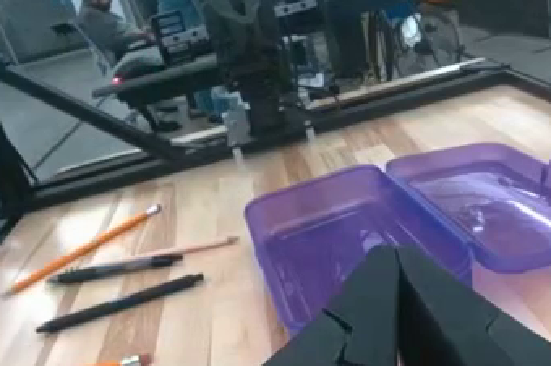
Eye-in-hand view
Input: From the pen at [182, 284], is the gripper toward the left or right edge of the image?
Output: right
Input: In the photo, which way is away from the pen at [182, 284] for the gripper, vertically speaking?
Output: up
